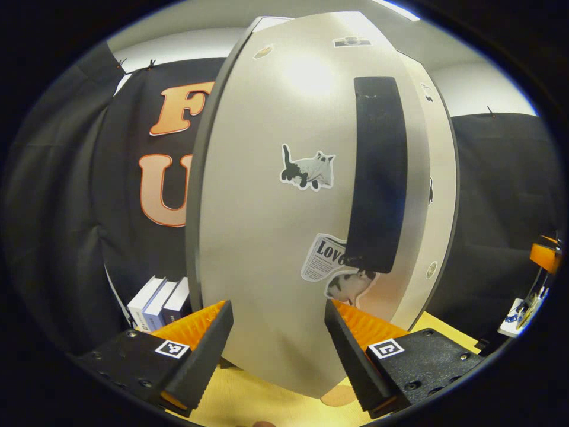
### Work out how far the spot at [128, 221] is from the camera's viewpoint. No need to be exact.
0.59 m

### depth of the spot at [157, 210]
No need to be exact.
0.62 m

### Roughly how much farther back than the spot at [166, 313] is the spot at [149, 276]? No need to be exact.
0.39 m

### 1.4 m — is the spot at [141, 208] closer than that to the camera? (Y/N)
Y

